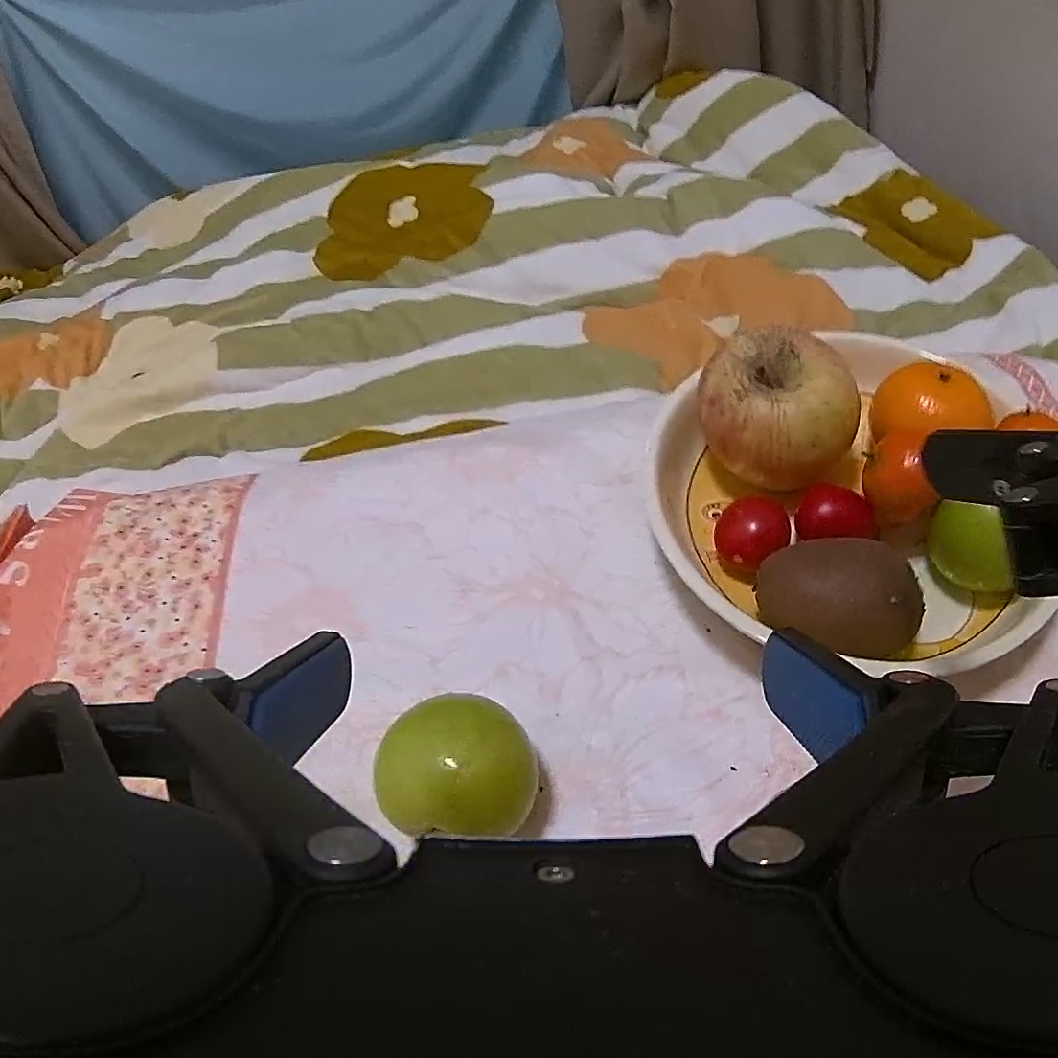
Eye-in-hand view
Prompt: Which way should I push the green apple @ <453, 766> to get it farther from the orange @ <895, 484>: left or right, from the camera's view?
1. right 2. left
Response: 2

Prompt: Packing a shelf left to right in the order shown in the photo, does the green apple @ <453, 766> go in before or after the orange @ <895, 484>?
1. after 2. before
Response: 2

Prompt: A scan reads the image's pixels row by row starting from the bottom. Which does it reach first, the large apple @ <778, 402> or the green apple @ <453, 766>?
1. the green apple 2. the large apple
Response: 1

